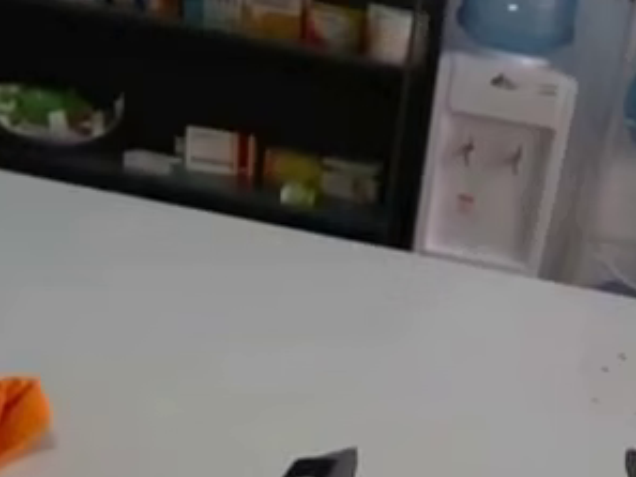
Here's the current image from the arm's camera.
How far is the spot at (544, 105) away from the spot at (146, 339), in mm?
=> 1183 mm
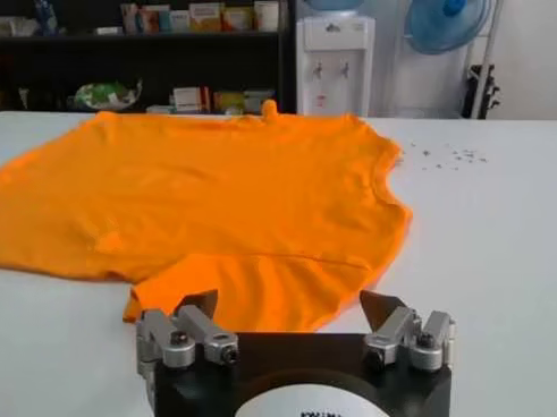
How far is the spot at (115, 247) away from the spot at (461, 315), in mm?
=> 296 mm
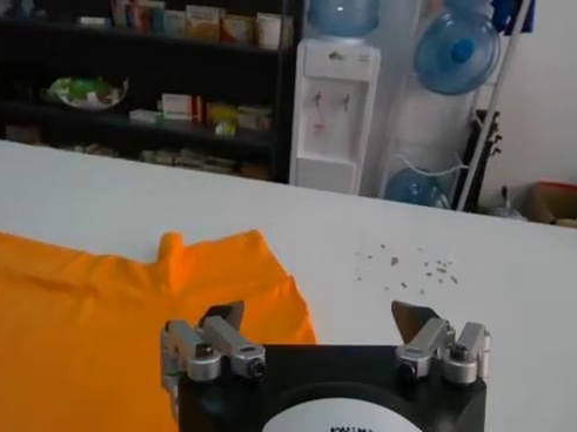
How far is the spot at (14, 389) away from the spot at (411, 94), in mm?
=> 1751 mm
